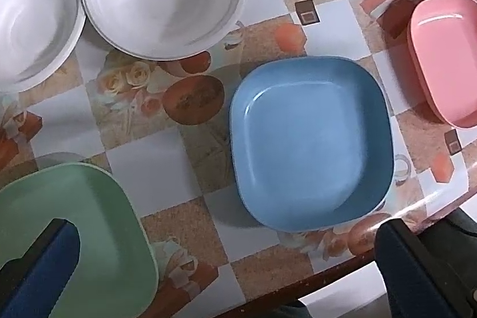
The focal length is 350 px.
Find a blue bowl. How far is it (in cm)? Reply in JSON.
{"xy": [312, 140], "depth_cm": 30.7}
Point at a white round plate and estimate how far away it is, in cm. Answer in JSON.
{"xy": [23, 16], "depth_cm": 31.5}
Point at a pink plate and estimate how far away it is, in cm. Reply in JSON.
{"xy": [458, 55], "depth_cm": 32.9}
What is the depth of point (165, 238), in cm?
29.5
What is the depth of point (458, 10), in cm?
33.2
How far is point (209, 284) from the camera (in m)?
0.289
